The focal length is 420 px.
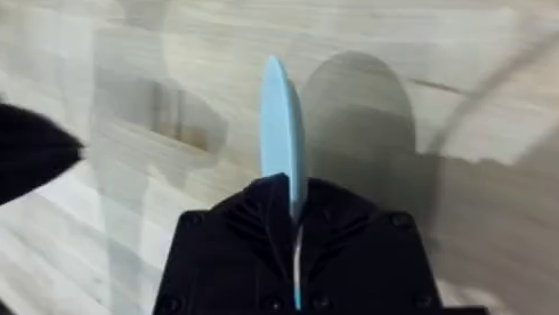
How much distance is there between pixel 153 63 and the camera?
385mm

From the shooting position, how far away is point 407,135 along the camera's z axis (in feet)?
0.83

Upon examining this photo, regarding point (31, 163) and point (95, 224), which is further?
point (95, 224)

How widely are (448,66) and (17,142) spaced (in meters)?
0.25

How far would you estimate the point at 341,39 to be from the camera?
27.1cm

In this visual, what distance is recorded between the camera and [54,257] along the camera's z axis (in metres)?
0.55

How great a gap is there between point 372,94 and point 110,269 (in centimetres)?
36.5

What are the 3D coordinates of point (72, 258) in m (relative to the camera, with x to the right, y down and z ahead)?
(-0.254, 0.124, 0.520)

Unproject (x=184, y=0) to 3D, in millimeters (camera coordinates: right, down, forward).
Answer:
(-79, -131, 350)

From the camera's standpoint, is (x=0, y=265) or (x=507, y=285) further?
(x=0, y=265)

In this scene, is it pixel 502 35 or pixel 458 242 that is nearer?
pixel 502 35

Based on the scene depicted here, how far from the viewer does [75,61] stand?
0.46 m

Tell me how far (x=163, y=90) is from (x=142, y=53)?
44mm

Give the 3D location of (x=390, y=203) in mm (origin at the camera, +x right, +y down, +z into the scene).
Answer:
(72, 30, 267)

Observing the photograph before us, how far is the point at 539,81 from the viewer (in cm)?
20.9

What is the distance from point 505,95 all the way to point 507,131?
0.064 feet

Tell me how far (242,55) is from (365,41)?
10.2 cm

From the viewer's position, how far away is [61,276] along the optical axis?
54.4 cm

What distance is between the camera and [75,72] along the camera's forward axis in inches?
18.15

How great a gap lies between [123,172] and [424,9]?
12.92 inches

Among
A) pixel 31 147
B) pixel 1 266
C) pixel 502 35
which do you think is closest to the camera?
pixel 502 35

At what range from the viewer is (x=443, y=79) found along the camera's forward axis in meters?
0.24

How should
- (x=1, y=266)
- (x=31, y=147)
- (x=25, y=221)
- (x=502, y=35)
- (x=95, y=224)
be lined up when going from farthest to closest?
(x=1, y=266) → (x=25, y=221) → (x=95, y=224) → (x=31, y=147) → (x=502, y=35)
